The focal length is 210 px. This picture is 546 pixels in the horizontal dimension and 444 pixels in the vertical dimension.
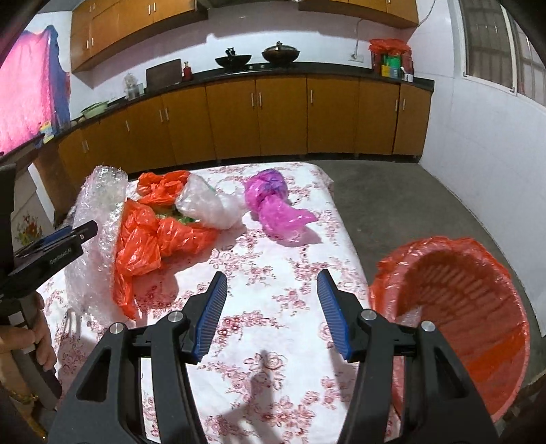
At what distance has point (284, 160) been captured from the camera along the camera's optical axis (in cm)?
171.4

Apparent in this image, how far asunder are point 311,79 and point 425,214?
122.9 centimetres

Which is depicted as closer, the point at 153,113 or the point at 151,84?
the point at 153,113

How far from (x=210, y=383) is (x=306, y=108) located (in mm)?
1661

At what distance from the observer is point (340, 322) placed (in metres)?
0.077

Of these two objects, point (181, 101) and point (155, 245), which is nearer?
point (155, 245)

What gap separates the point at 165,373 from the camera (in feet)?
0.150

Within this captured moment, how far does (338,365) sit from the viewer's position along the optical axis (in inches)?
5.63

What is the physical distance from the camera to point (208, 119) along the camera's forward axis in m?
1.457

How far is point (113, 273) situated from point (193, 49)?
2.271 meters

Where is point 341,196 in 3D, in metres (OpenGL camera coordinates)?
(0.433, 0.163, -1.276)

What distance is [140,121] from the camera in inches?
54.81

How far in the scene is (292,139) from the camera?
1.589 meters

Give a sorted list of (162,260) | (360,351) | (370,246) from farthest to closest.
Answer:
(370,246) → (162,260) → (360,351)

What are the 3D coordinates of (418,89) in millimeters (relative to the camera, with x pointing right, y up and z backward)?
(1258, 1139, -1214)

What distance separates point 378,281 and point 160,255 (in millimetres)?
257

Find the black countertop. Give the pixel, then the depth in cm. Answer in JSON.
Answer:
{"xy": [307, 70], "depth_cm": 123.5}

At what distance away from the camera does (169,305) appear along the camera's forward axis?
0.654ft
